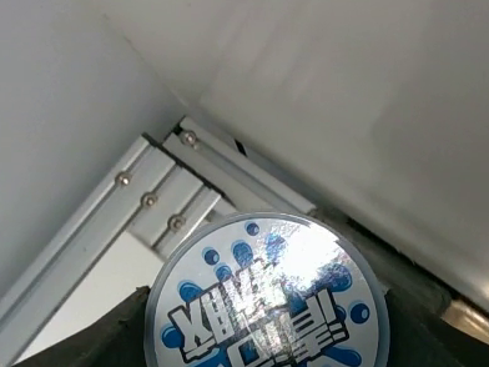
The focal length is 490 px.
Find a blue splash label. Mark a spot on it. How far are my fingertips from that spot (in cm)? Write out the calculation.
Where the fingertips would meet: pixel (270, 299), depth ≈ 14.9 cm
Blue splash label: pixel (266, 358), depth ≈ 11.6 cm
Forward = object depth - fingertip depth = 11.6 - 14.9 = -3.3 cm
Right of the fingertips ≈ 0.0 cm
Down from the fingertips ≈ 0.9 cm
Total distance = √(forward² + right² + down²) = √((-3.3)² + 0.0² + 0.9²) = 3.4 cm
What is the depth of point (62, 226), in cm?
37.7
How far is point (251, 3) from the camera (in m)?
0.171
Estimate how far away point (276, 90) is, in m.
0.228
